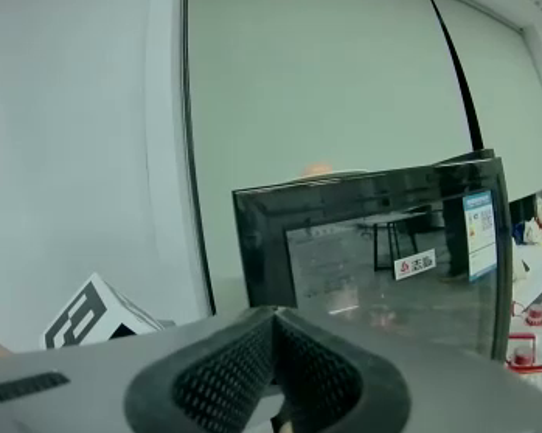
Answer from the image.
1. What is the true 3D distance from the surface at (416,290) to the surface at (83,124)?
100.7 cm
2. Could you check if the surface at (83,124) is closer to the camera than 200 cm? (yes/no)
yes
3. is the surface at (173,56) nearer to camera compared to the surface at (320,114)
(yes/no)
yes
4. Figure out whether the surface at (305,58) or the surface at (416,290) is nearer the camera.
the surface at (416,290)
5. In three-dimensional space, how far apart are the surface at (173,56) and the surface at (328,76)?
70.4 cm
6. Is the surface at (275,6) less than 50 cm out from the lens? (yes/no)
no
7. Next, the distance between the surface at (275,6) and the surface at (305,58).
34.0 cm
